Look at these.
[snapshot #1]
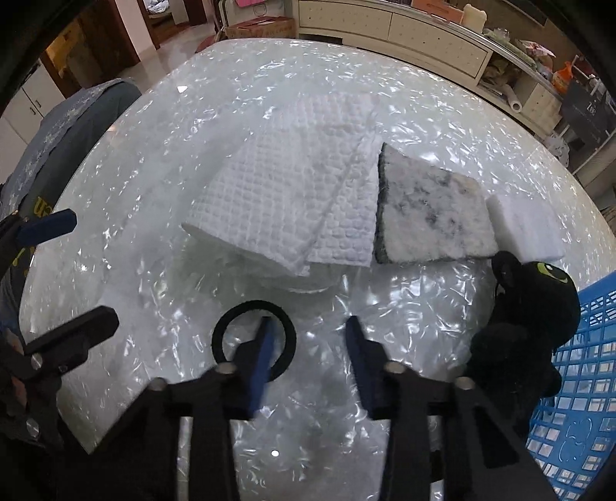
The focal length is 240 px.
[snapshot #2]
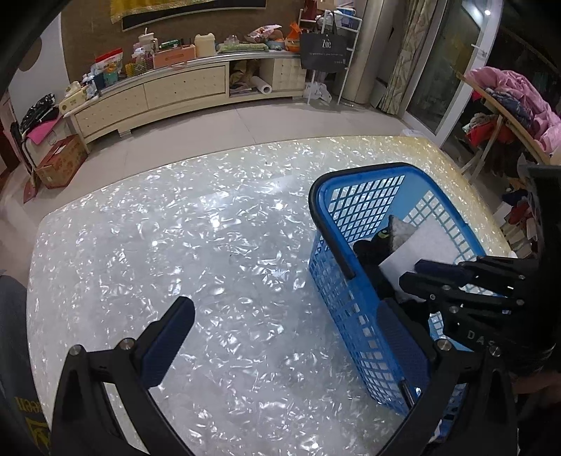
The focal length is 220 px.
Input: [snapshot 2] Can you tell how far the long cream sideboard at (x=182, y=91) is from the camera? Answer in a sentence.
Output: From the lens, the long cream sideboard at (x=182, y=91) is about 1.056 m away.
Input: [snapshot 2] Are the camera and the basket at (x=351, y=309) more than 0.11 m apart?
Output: yes
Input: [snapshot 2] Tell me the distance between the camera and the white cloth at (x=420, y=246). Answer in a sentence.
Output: In camera coordinates, the white cloth at (x=420, y=246) has a depth of 0.179 m.
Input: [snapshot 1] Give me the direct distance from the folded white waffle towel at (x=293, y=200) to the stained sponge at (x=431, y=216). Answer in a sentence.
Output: In the real scene, the folded white waffle towel at (x=293, y=200) and the stained sponge at (x=431, y=216) are separated by 0.083 m, point to point.
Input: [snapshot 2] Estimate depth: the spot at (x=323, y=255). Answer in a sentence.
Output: The estimated depth of the spot at (x=323, y=255) from the camera is 0.209 m.
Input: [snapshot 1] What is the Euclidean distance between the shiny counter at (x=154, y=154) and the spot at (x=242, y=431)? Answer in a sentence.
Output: The segment joining the shiny counter at (x=154, y=154) and the spot at (x=242, y=431) has a length of 0.223 m.
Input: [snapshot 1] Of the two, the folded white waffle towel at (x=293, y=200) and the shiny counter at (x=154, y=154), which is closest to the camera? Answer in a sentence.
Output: Of the folded white waffle towel at (x=293, y=200) and the shiny counter at (x=154, y=154), the shallower in depth is the folded white waffle towel.
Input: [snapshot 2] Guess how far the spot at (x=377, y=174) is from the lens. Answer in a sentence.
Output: The distance from the camera to the spot at (x=377, y=174) is 0.206 m.
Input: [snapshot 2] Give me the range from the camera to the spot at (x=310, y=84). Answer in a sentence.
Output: The depth of the spot at (x=310, y=84) is 1.400 m.
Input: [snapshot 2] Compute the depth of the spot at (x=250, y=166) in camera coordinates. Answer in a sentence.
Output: The z-distance from the camera to the spot at (x=250, y=166) is 0.376 m.
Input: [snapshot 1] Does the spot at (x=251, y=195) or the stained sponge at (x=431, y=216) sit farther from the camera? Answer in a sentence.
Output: Of the two, the spot at (x=251, y=195) and the stained sponge at (x=431, y=216), the farther is the stained sponge at (x=431, y=216).
